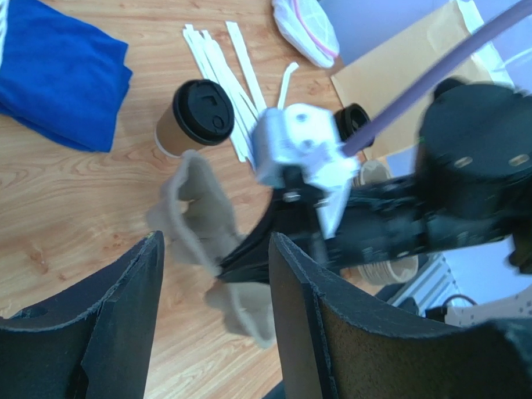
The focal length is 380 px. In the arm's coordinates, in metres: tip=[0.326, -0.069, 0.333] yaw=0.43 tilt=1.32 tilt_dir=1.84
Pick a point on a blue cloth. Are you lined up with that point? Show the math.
Blue cloth: pixel (61, 86)
Going straight down, the gripper lands at: (52, 307)
Gap right in the picture ≈ -0.039 m (as if seen from straight overhead; perspective puts the point's pixel right of the landing spot)
Gap up in the picture ≈ 0.246 m
Picture right, in the arm's axes = (cos(yaw), sin(yaw)) = (cos(0.43), sin(0.43)) = (0.909, 0.417)
Picture up, in the arm's axes = (-sin(yaw), cos(yaw)) = (-0.417, 0.909)
Move = gap right · picture right + gap up · picture up = -0.039 · (0.909, 0.417) + 0.246 · (-0.417, 0.909) = (-0.138, 0.207) m
Target = tip + move = (0.326, -0.069) + (-0.138, 0.207) = (0.188, 0.138) m
Length of the move = √((-0.138)² + 0.207²) = 0.249 m
Lined up (within 0.02 m)? 0.249 ≥ 0.02, so no
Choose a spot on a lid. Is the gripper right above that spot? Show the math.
Lid: pixel (203, 106)
Going straight down, the gripper lands at: (52, 307)
Gap right in the picture ≈ 0.117 m
Gap up in the picture ≈ 0.239 m
Picture right, in the arm's axes = (cos(yaw), sin(yaw)) = (cos(0.43), sin(0.43)) = (0.909, 0.417)
Picture up, in the arm's axes = (-sin(yaw), cos(yaw)) = (-0.417, 0.909)
Move = gap right · picture right + gap up · picture up = 0.117 · (0.909, 0.417) + 0.239 · (-0.417, 0.909) = (0.007, 0.266) m
Target = tip + move = (0.326, -0.069) + (0.007, 0.266) = (0.333, 0.197) m
Length of the move = √(0.007² + 0.266²) = 0.266 m
Lined up (within 0.02 m)? 0.266 ≥ 0.02, so no
